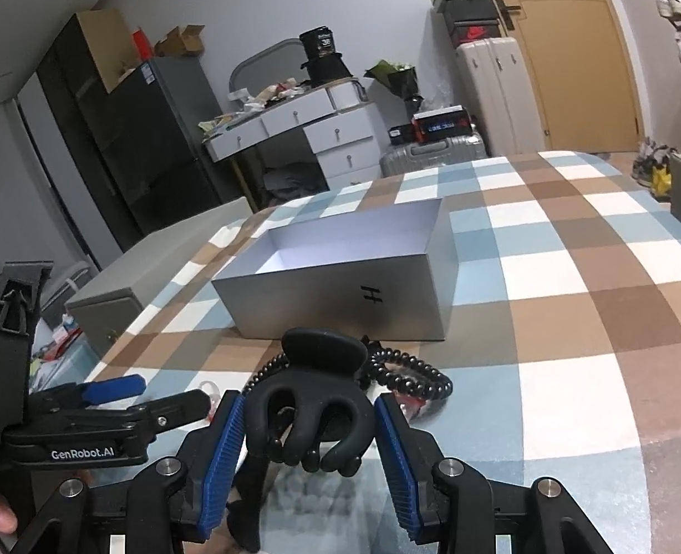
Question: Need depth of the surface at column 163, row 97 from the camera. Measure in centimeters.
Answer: Around 167cm

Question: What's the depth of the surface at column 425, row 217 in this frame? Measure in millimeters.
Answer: Around 277mm

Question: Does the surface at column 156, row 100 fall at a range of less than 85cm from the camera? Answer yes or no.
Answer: No

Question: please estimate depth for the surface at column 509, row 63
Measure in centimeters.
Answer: Around 119cm

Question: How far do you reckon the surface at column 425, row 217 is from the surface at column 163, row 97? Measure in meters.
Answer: Around 2.09m

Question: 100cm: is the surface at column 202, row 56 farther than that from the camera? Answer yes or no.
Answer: Yes

